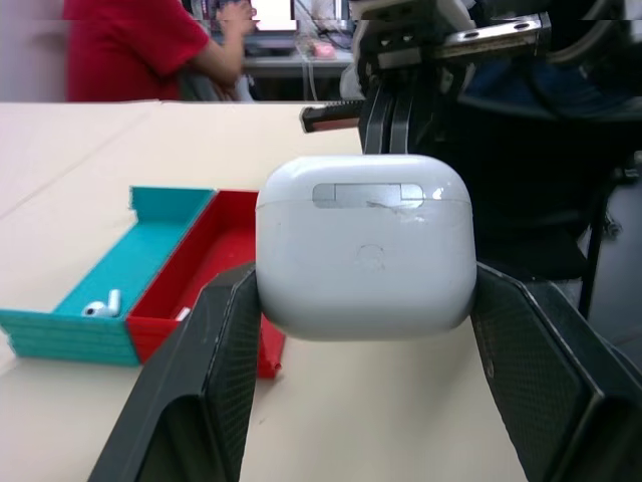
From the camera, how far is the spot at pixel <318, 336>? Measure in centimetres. I'd say 9.0 cm.
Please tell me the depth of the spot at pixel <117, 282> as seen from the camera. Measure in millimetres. Estimated at 298 mm.
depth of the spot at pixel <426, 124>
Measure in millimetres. 192 mm.
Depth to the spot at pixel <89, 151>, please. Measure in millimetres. 561 mm, roughly.
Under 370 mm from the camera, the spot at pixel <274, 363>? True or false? True
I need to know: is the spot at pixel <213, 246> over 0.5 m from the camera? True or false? False
